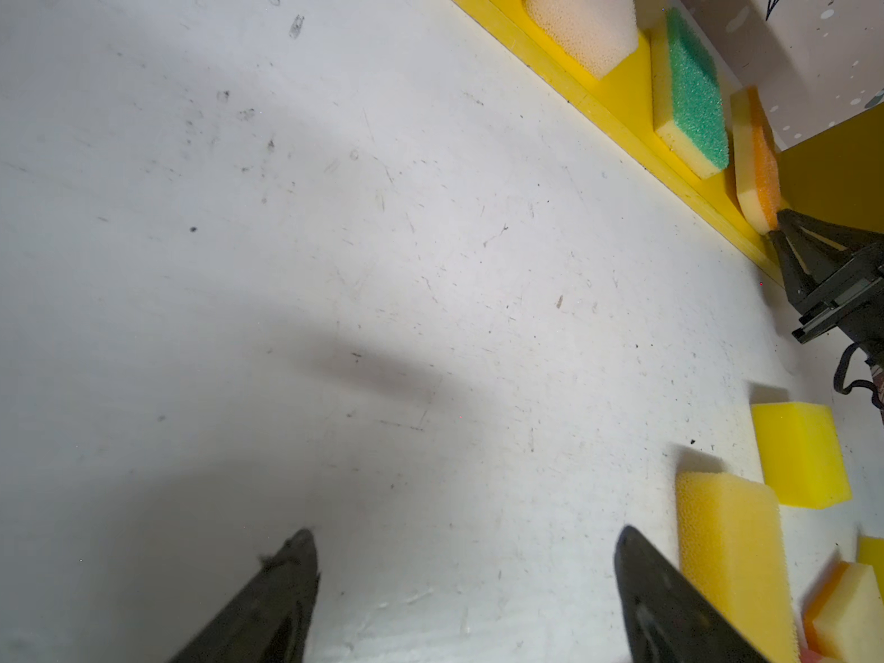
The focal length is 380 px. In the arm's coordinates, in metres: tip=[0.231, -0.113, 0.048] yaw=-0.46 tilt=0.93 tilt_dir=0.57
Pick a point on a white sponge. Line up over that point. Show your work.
White sponge: at (591, 26)
Where the gripper would land: (391, 523)
Gap right in the picture ≈ 0.094 m
Gap up in the picture ≈ 0.240 m
Picture right, in the arm's axes = (cos(yaw), sin(yaw)) = (cos(-0.46), sin(-0.46)) = (0.896, -0.444)
Picture up, in the arm's axes = (-sin(yaw), cos(yaw)) = (0.444, 0.896)
Move = gap right × picture right + gap up × picture up = 0.094 × (0.896, -0.444) + 0.240 × (0.444, 0.896) = (0.191, 0.173) m
New position = tip + move = (0.231, -0.113) + (0.191, 0.173) = (0.422, 0.060) m
Length of the move = √(0.191² + 0.173²) = 0.258 m
Lined up to begin with (within 0.02 m)? 0.258 ≥ 0.02, so no
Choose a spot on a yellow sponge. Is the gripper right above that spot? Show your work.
Yellow sponge: at (804, 472)
Where the gripper would land: (391, 523)
Gap right in the picture ≈ 0.310 m
Gap up in the picture ≈ 0.006 m
Picture right, in the arm's axes = (cos(yaw), sin(yaw)) = (cos(-0.46), sin(-0.46)) = (0.896, -0.444)
Picture up, in the arm's axes = (-sin(yaw), cos(yaw)) = (0.444, 0.896)
Move = gap right × picture right + gap up × picture up = 0.310 × (0.896, -0.444) + 0.006 × (0.444, 0.896) = (0.280, -0.132) m
New position = tip + move = (0.231, -0.113) + (0.280, -0.132) = (0.511, -0.245) m
Length of the move = √(0.280² + (-0.132)²) = 0.310 m
Lined up (within 0.02 m)? 0.310 ≥ 0.02, so no
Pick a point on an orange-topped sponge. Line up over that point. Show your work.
Orange-topped sponge: at (752, 134)
Where the gripper would land: (391, 523)
Gap right in the picture ≈ 0.312 m
Gap up in the picture ≈ 0.274 m
Picture right, in the arm's axes = (cos(yaw), sin(yaw)) = (cos(-0.46), sin(-0.46)) = (0.896, -0.444)
Picture up, in the arm's axes = (-sin(yaw), cos(yaw)) = (0.444, 0.896)
Move = gap right × picture right + gap up × picture up = 0.312 × (0.896, -0.444) + 0.274 × (0.444, 0.896) = (0.401, 0.107) m
New position = tip + move = (0.231, -0.113) + (0.401, 0.107) = (0.632, -0.006) m
Length of the move = √(0.401² + 0.107²) = 0.415 m
Lined up to begin with (within 0.02 m)? 0.415 ≥ 0.02, so no
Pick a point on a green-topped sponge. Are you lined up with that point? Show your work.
Green-topped sponge: at (688, 108)
Where the gripper would land: (391, 523)
Gap right in the picture ≈ 0.204 m
Gap up in the picture ≈ 0.246 m
Picture right, in the arm's axes = (cos(yaw), sin(yaw)) = (cos(-0.46), sin(-0.46)) = (0.896, -0.444)
Picture up, in the arm's axes = (-sin(yaw), cos(yaw)) = (0.444, 0.896)
Move = gap right × picture right + gap up × picture up = 0.204 × (0.896, -0.444) + 0.246 × (0.444, 0.896) = (0.292, 0.130) m
New position = tip + move = (0.231, -0.113) + (0.292, 0.130) = (0.523, 0.017) m
Length of the move = √(0.292² + 0.130²) = 0.320 m
Lined up (within 0.02 m)? 0.320 ≥ 0.02, so no
